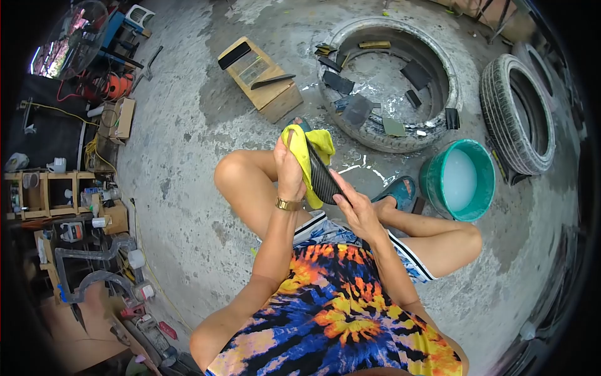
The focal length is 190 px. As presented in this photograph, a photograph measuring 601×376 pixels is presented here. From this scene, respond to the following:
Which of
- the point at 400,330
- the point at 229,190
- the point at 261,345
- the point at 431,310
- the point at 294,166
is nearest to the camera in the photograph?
the point at 261,345

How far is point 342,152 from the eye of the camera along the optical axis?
0.78 meters

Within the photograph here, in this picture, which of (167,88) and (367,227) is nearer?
(367,227)

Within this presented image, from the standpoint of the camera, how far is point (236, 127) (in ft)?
2.94

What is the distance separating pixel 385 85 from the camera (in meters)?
0.74

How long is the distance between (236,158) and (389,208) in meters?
0.53

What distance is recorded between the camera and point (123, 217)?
1.09m

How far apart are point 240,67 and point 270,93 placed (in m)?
0.22

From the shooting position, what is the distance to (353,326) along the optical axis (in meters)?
0.21

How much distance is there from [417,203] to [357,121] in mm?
444

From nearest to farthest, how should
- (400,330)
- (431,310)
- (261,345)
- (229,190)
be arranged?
(261,345) → (400,330) → (229,190) → (431,310)

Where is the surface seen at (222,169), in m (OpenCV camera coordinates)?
(-0.172, -0.036, 0.404)

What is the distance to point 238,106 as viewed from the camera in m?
0.90

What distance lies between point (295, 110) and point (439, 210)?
74.1cm

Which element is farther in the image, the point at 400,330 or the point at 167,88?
the point at 167,88

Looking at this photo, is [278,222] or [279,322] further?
[278,222]

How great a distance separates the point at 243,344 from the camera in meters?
0.16

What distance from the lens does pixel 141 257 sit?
1.05 metres

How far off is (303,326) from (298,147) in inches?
11.03

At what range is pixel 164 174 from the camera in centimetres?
99.7

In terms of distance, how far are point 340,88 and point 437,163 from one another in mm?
425

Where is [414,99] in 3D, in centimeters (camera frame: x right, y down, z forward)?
(51.9, -38.7, 69.0)

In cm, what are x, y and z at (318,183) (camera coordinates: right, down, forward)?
(3.7, -0.3, 36.9)
